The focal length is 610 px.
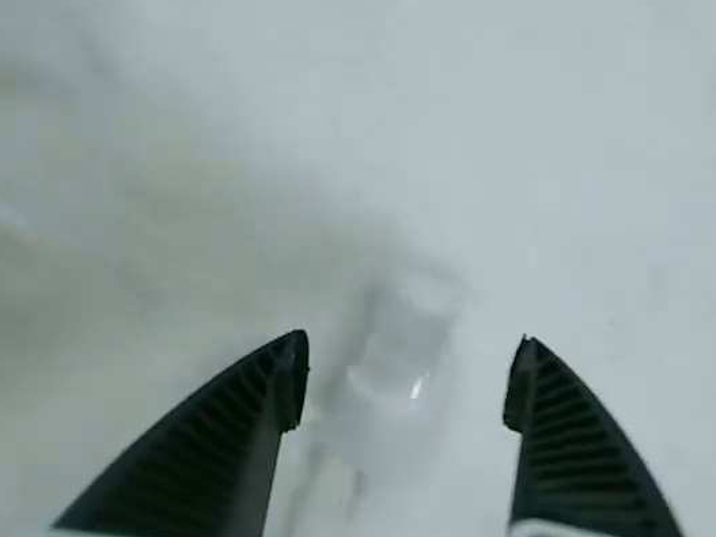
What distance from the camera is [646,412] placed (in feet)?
0.530

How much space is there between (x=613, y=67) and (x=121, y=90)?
10.5 centimetres

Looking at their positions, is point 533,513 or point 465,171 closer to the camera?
point 533,513

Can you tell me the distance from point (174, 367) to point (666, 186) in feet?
0.402

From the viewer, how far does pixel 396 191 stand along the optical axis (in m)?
0.137

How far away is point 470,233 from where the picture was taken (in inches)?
5.60

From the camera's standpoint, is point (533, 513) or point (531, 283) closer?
point (533, 513)

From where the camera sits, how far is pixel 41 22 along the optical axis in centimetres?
11.8

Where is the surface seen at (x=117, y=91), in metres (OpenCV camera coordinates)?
(-0.048, -0.035, 0.123)

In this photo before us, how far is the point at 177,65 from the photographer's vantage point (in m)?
0.124

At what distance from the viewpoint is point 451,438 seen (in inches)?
6.08

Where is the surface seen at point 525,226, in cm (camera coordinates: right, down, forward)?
(3.9, -1.0, 14.4)

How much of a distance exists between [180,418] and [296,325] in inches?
1.68

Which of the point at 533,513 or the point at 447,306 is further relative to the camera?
the point at 447,306

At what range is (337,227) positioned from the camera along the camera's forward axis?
137 millimetres

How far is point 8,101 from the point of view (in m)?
0.121

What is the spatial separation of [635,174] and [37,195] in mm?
131

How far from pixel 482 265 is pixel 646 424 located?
0.066m

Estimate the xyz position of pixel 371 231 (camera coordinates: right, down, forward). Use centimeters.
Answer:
(0.3, -0.8, 13.9)

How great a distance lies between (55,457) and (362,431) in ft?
0.238

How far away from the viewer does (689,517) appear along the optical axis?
17.2 centimetres
